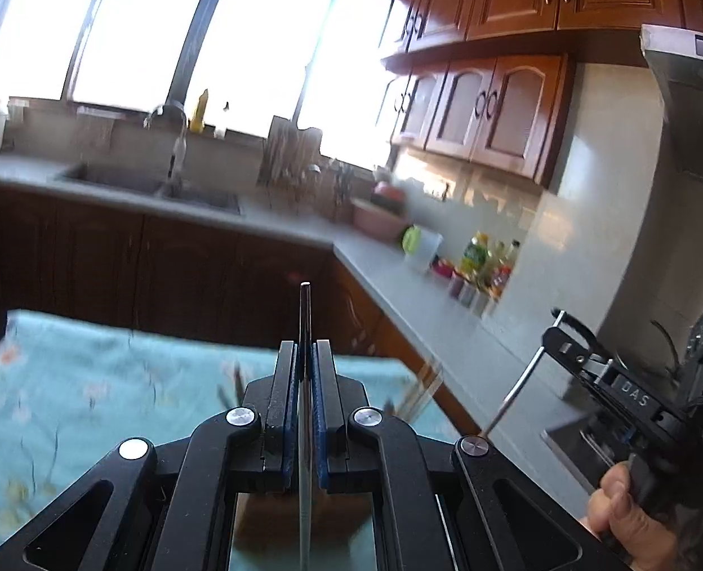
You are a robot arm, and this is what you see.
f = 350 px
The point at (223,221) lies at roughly 1138mm from the camera.
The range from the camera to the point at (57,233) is 898mm.
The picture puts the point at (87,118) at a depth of 1145mm.
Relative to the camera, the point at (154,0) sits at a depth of 1139mm.
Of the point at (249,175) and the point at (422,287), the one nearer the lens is the point at (422,287).
